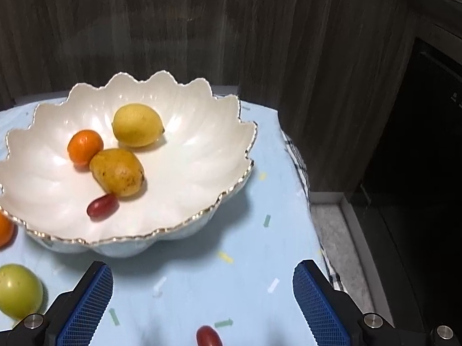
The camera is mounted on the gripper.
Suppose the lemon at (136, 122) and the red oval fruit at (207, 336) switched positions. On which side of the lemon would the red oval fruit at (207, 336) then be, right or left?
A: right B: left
B
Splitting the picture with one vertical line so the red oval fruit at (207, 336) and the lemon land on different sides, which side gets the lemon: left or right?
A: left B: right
A
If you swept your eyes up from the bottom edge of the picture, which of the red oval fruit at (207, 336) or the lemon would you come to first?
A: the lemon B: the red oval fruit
B
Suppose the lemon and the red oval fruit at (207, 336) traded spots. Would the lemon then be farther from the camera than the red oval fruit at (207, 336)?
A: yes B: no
B
